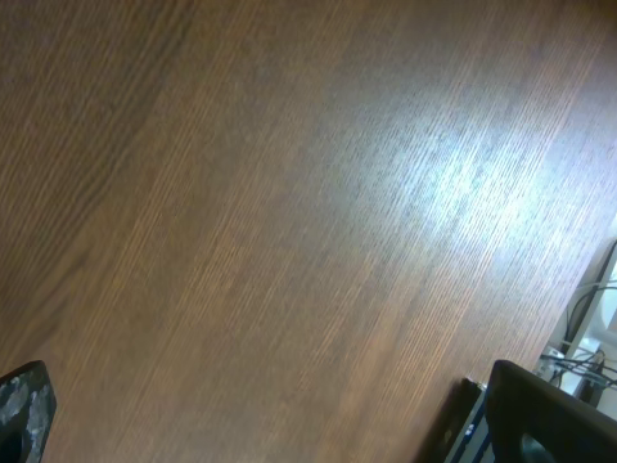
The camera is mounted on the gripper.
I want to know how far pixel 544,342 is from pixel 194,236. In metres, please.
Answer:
Close to 0.318 m.
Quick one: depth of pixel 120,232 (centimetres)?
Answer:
Roughly 27.0 cm.
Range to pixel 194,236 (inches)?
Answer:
11.2 in from the camera.
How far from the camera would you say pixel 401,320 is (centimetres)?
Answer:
Estimated at 34.1 cm.
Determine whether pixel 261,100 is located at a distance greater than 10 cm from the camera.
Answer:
yes
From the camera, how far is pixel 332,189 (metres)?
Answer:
Close to 0.306 m.
